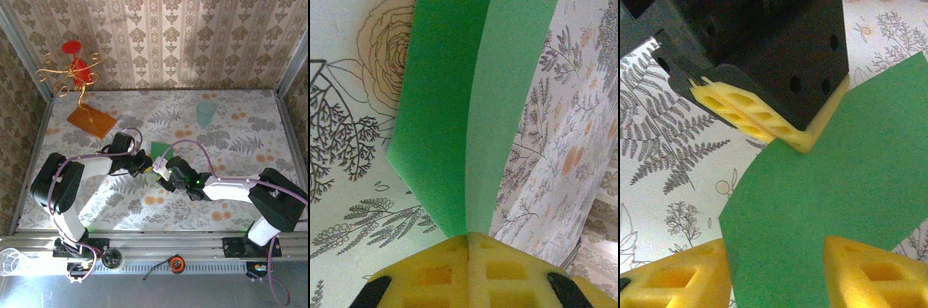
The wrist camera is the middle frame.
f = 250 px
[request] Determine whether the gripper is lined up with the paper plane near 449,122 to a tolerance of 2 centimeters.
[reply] no
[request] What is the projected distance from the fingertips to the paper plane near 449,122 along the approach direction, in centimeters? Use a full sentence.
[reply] Only counting the approach direction, the paper plane near 449,122 is forward of the fingertip plane by 1.2 centimeters.
